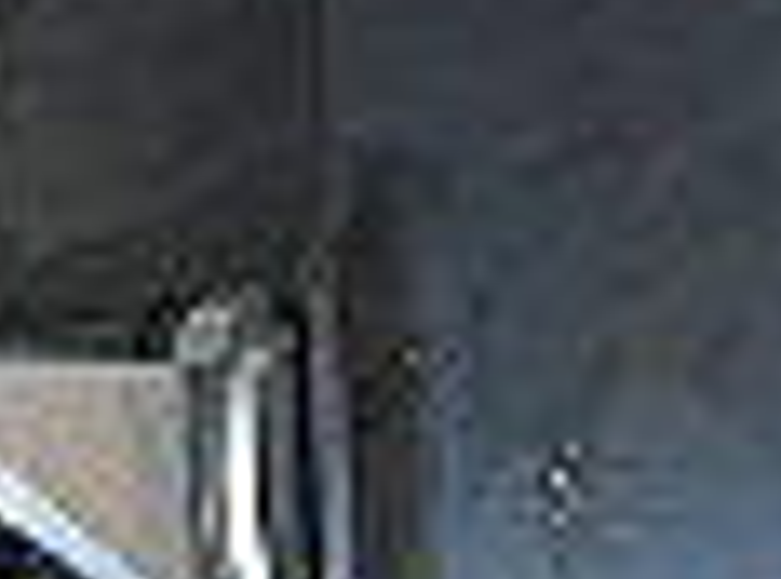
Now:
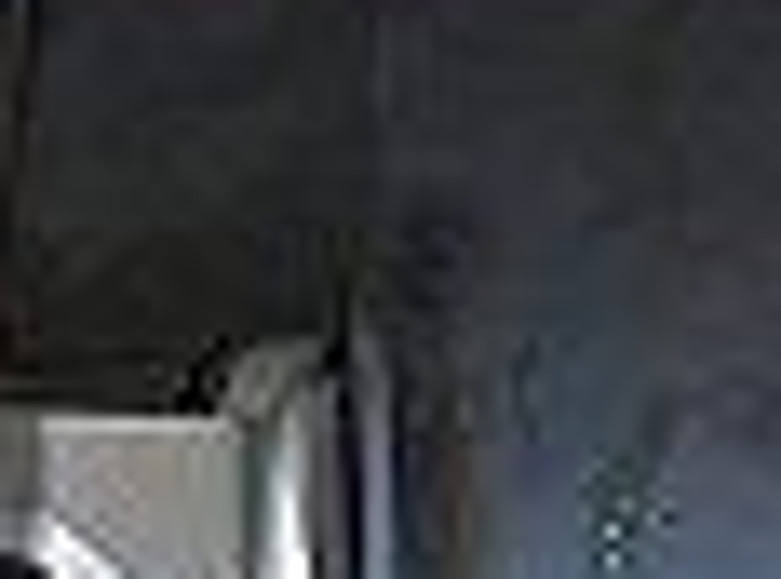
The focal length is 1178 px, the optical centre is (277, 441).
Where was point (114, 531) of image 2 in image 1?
[62, 476]
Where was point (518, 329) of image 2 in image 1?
[468, 277]
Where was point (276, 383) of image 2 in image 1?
[223, 334]
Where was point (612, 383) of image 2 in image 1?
[561, 328]
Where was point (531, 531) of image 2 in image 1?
[484, 477]
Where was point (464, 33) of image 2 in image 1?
out of view
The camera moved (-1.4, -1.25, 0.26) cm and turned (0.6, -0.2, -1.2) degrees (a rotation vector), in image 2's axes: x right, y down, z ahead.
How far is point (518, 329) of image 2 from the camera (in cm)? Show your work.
Match in image 1: (468, 277)
Lens distortion: small
Without the rotation = (468, 277) rotated by (-0.6, 0.2, 1.2) degrees = (475, 294)
Shift in x = 475 - 518 = -43 px
Pixels from centre = 475 - 277 = 198 px
Depth = (focal length * move right - pixels from centre * move ahead) / shift = (1178 * (-1.4) - 198 * 0.26) / (-43) = (-1649.2 - 51.48) / (-43) = -1700.68 / (-43) = 39.6 cm
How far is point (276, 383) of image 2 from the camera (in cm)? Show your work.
Match in image 1: (223, 334)
Lens distortion: small
Without the rotation = (223, 334) rotated by (-0.6, 0.2, 1.2) degrees = (229, 345)
Shift in x = 229 - 276 = -47 px
Pixels from centre = 229 - 277 = -48 px
Depth = (focal length * move right - pixels from centre * move ahead) / shift = (1178 * (-1.4) - (-48) * 0.26) / (-47) = (-1649.2 - (-12.48)) / (-47) = -1636.72 / (-47) = 34.8 cm
